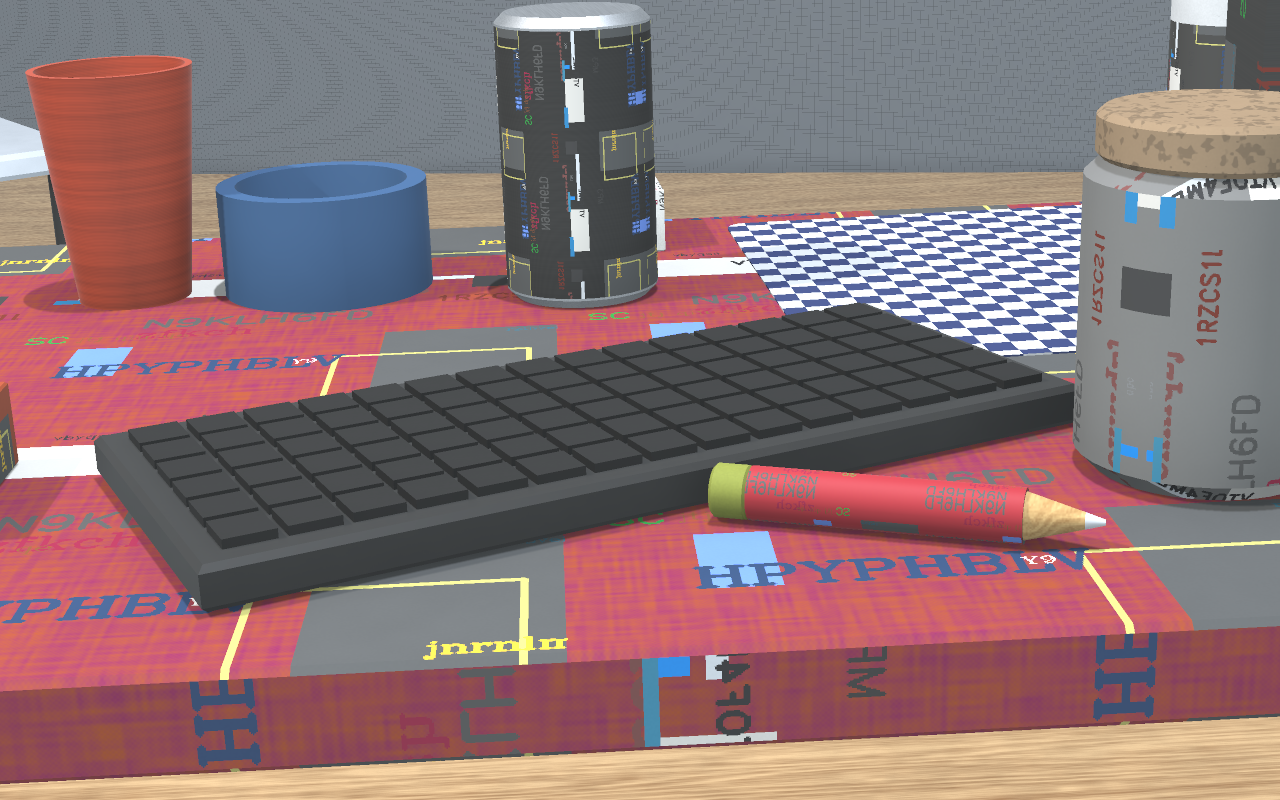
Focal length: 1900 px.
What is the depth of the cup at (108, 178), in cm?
88.2
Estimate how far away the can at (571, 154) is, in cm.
80.0
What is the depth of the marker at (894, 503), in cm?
54.9
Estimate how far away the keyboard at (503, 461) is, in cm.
62.2
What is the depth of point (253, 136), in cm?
448.8
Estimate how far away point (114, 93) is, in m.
0.794
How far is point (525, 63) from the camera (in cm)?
78.0
